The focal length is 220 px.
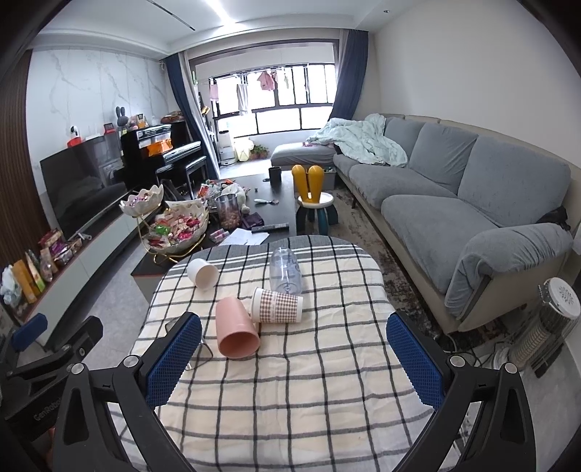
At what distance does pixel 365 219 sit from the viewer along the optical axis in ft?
5.813

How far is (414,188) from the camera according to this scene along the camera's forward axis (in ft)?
4.131

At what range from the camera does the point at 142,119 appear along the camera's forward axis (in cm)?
182.3

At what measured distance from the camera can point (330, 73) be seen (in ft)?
11.437

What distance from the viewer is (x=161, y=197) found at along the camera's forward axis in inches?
28.22

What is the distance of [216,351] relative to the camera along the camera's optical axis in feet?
1.236

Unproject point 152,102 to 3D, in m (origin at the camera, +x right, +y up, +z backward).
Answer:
(-2.061, 2.152, -2.242)

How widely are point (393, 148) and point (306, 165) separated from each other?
1017mm

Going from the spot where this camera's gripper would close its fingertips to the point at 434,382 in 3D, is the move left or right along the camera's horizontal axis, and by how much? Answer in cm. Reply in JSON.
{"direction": "right", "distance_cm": 5.0}

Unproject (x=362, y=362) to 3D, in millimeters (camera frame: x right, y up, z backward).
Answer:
(117, -193, -336)

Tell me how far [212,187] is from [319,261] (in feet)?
3.218

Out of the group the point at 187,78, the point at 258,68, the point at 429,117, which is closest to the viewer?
the point at 429,117

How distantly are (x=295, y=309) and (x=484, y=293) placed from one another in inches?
21.59

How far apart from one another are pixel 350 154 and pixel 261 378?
2.065 m

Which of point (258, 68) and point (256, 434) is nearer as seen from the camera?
point (256, 434)

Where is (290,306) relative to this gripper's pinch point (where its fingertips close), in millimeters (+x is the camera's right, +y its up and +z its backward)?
(-8, -67, -271)

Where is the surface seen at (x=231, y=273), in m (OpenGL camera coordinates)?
(-0.161, -0.060, -0.566)

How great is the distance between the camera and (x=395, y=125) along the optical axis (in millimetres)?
2041

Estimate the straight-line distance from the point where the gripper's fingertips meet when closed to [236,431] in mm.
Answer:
278

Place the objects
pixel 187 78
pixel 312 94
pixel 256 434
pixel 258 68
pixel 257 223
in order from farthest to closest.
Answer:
pixel 312 94 > pixel 258 68 > pixel 187 78 > pixel 257 223 > pixel 256 434

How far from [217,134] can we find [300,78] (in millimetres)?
2132

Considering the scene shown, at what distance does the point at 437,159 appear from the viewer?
4.394 ft

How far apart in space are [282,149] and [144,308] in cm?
233.4

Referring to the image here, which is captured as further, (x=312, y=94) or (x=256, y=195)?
(x=312, y=94)

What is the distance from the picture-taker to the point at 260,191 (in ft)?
4.515

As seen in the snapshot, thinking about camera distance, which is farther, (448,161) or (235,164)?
(235,164)

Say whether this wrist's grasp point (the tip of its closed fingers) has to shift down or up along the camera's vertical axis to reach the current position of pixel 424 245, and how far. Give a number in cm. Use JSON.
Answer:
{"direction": "up", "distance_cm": 5.4}
